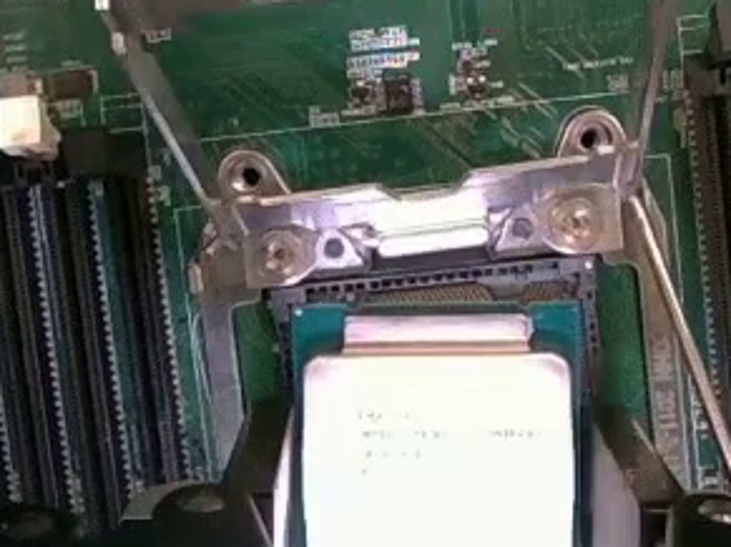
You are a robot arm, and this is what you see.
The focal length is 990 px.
(1) Tell me the distance from the camera to the cpu near 440,490.
A: 43.1 centimetres
B: 24.0 centimetres
C: 13.3 centimetres
Solution: C: 13.3 centimetres
(2) Camera-to-socket near 573,219 range?
A: 7.9 centimetres
B: 15.3 centimetres
Solution: B: 15.3 centimetres
(3) Estimate depth: the green motherboard near 388,48.
A: 15.6 centimetres
B: 6.6 centimetres
C: 10.2 centimetres
D: 23.9 centimetres
Solution: A: 15.6 centimetres
(4) i need the depth for the surface at 307,166
A: 16.0 centimetres
B: 8.1 centimetres
Solution: A: 16.0 centimetres
(5) How far does the surface at 106,119 lie from the point of view of this shot?
A: 9.8 centimetres
B: 16.0 centimetres
Solution: B: 16.0 centimetres
(6) At what distance from the camera does the surface at 413,129 appear?
A: 7.8 centimetres
B: 31.9 centimetres
C: 15.8 centimetres
Solution: C: 15.8 centimetres
(7) depth from camera for the surface at 104,252
A: 8.6 centimetres
B: 4.6 centimetres
C: 30.4 centimetres
D: 16.2 centimetres
Solution: D: 16.2 centimetres
